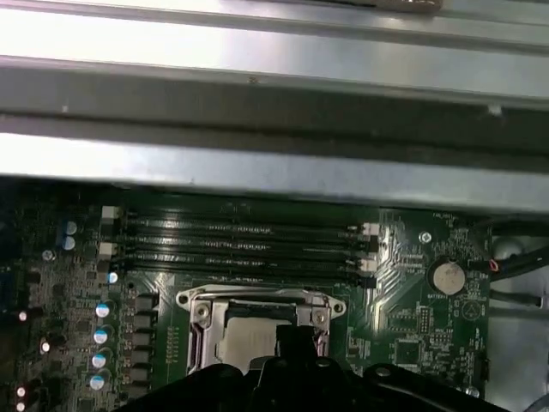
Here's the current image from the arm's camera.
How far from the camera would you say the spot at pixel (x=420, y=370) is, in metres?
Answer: 0.21
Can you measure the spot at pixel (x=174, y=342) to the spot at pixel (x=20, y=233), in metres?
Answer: 0.11
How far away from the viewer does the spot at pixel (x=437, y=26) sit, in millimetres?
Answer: 242
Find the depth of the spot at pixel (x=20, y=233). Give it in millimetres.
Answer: 202
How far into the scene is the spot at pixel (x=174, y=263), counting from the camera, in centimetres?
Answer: 20
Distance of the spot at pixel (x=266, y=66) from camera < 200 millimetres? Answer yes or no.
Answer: No
